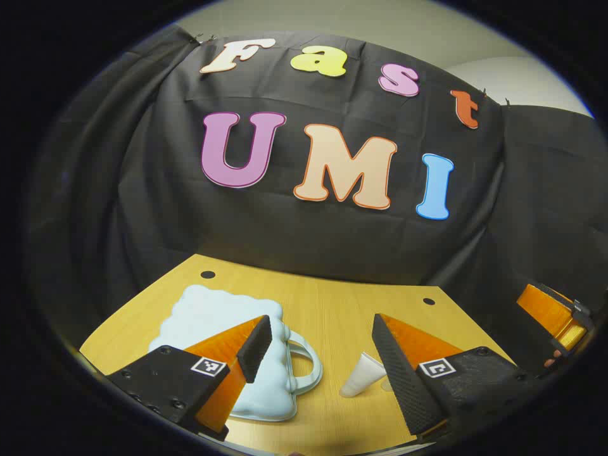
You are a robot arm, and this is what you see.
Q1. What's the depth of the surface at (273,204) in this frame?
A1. 0.67 metres

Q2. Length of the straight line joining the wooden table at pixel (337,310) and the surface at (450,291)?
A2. 0.58 metres

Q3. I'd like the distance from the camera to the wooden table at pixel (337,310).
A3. 0.55 metres

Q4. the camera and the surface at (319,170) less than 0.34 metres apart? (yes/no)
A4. no

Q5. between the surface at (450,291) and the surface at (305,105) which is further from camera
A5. the surface at (450,291)

